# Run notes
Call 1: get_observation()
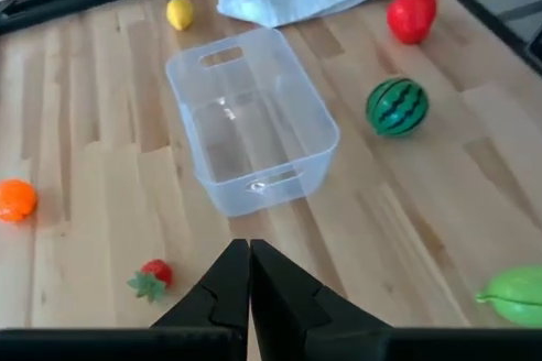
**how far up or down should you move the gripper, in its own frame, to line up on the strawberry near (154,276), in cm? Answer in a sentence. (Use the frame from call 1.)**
You need 13.2 centimetres down.

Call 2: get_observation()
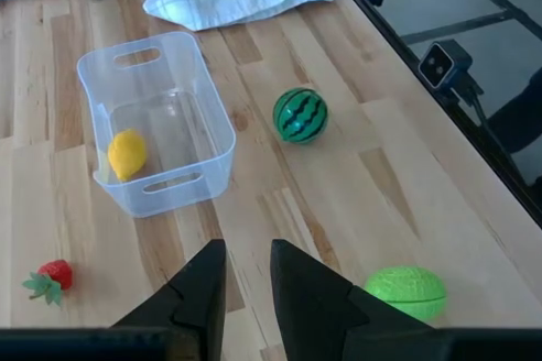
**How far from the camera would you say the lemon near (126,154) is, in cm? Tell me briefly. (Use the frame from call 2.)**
About 39.3 centimetres from the camera.

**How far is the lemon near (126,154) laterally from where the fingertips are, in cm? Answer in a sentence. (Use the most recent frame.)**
I'd say 11.7 centimetres to the left.

